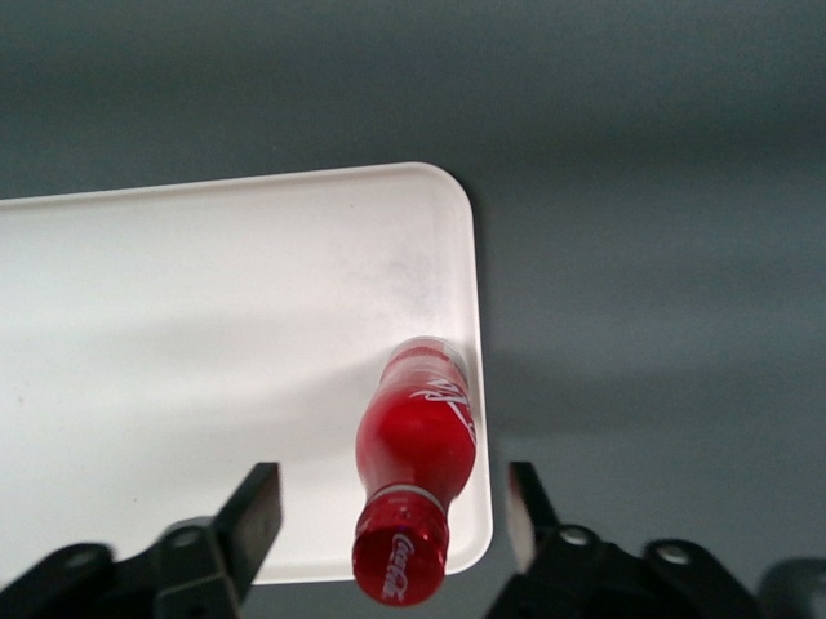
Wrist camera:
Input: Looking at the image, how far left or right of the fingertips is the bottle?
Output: right 0.9 cm
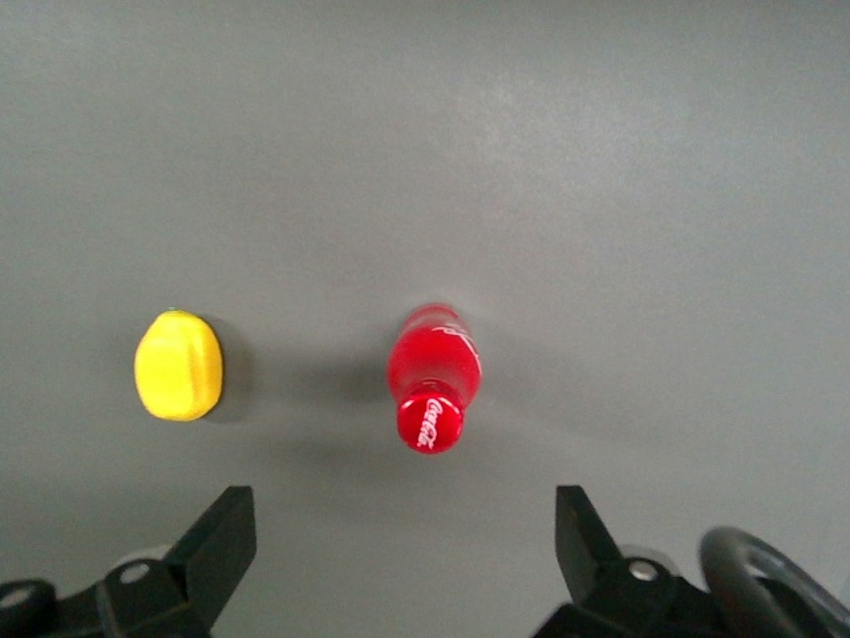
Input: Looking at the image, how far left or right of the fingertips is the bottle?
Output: right 1.0 cm
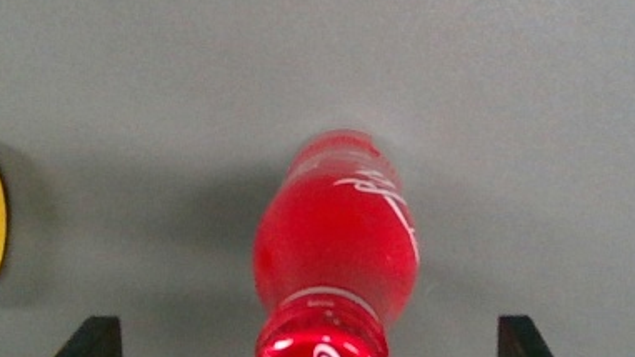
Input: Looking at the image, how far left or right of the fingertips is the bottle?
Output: right 0.8 cm
